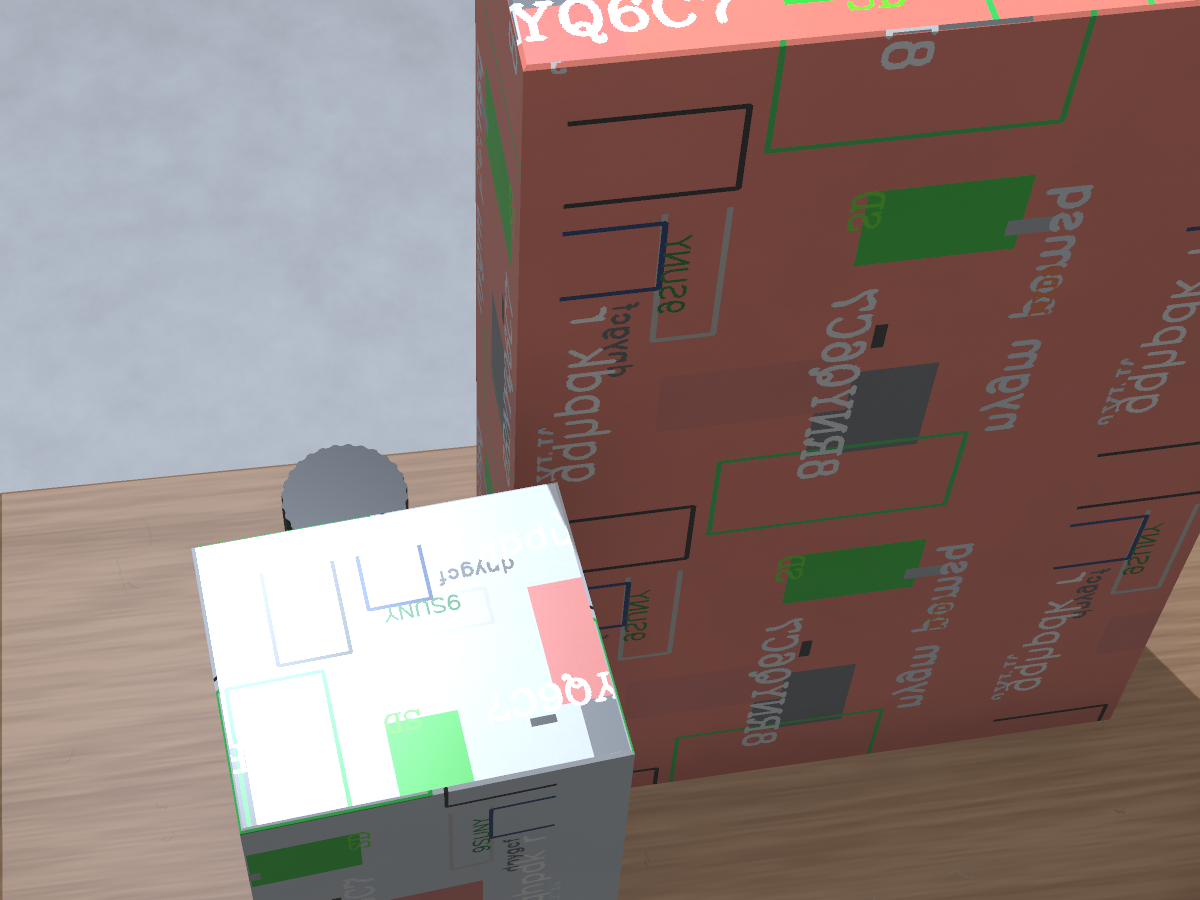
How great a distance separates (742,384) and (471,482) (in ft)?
0.758

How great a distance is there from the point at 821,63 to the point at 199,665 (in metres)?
0.332

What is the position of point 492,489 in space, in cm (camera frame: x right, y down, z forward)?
(-2.8, 1.0, 57.2)

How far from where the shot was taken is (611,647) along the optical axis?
584mm

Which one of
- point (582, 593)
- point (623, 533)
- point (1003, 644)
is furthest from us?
point (1003, 644)

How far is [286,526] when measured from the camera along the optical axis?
0.691 m

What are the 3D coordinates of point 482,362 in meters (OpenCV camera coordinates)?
(-0.029, -0.022, 0.557)

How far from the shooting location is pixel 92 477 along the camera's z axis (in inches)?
68.21

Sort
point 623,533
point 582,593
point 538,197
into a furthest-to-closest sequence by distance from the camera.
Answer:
point 623,533, point 582,593, point 538,197

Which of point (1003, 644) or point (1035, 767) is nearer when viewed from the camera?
point (1003, 644)

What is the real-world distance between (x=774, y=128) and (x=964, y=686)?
25.6 centimetres

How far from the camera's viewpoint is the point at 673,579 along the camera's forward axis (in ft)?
1.841

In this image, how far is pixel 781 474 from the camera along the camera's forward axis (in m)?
0.530

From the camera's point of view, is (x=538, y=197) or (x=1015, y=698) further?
(x=1015, y=698)

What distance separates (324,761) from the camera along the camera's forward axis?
44.0 centimetres

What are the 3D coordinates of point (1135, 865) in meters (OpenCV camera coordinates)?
(0.156, 0.121, 0.648)

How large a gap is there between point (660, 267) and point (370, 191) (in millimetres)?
1483

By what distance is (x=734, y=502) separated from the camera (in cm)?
53.7

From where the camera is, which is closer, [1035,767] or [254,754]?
[254,754]

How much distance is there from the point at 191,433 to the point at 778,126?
4.525 ft

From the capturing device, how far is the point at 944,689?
638mm

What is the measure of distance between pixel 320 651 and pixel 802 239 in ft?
0.426

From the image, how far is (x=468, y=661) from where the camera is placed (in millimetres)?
455
